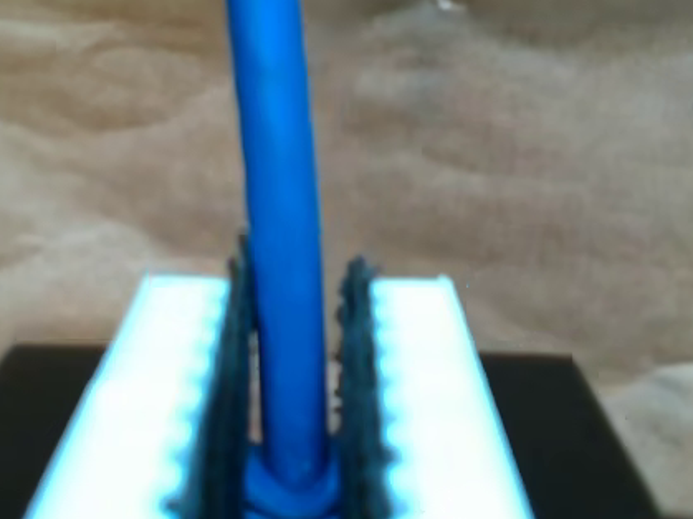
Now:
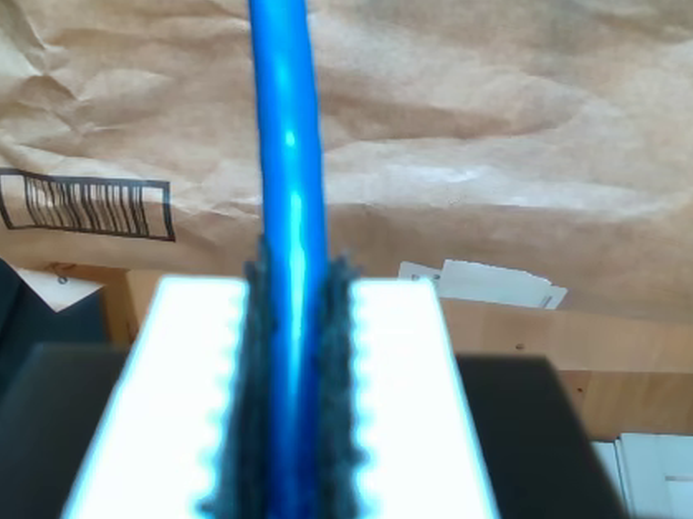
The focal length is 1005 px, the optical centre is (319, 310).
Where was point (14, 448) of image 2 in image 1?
on the gripper
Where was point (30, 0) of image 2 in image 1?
out of view
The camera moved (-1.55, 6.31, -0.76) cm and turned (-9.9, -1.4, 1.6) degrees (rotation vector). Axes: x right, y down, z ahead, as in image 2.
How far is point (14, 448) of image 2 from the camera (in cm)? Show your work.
Match in image 1: it moves with the camera, so can't triangulate
Estimated depth ≈ 8.2 cm
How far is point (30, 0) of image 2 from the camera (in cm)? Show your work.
Match in image 1: out of view, so can't triangulate
Estimated depth ≈ 38.6 cm
